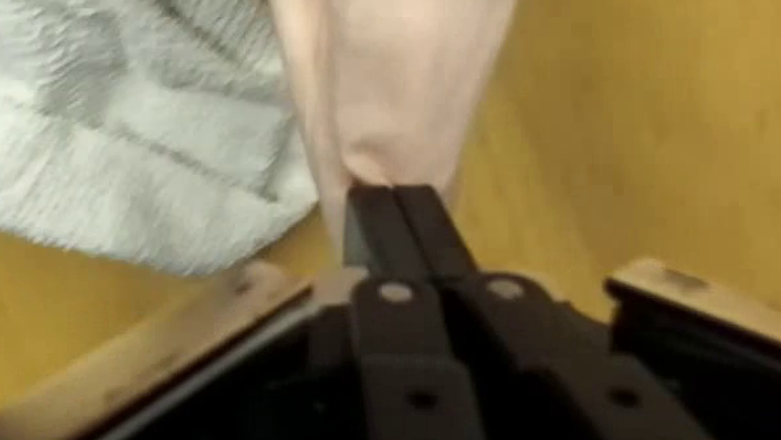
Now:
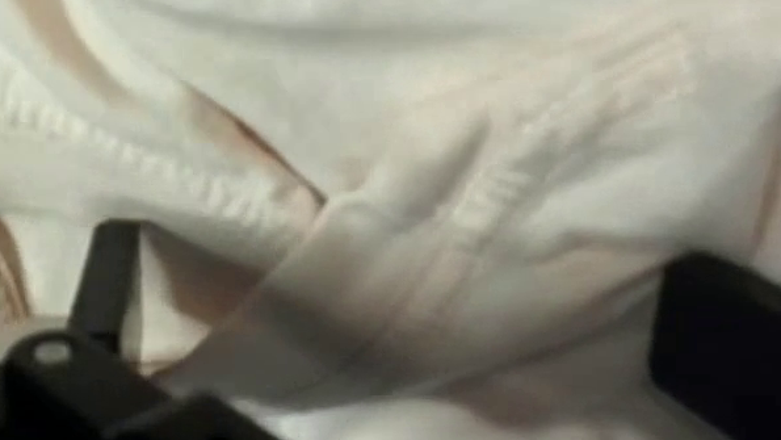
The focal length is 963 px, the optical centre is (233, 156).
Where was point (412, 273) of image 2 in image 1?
out of view
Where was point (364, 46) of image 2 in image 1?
out of view
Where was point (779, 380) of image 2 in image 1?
on the gripper
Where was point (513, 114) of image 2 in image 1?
out of view
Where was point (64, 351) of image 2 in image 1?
on the gripper
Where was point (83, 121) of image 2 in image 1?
out of view
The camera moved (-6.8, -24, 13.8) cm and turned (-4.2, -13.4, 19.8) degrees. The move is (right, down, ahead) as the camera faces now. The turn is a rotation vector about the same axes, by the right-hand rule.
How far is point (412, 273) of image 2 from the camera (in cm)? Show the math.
In image 1: out of view, so can't triangulate
Depth: about 14.7 cm
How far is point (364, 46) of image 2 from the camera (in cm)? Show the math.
In image 1: out of view, so can't triangulate
Depth: about 14.1 cm
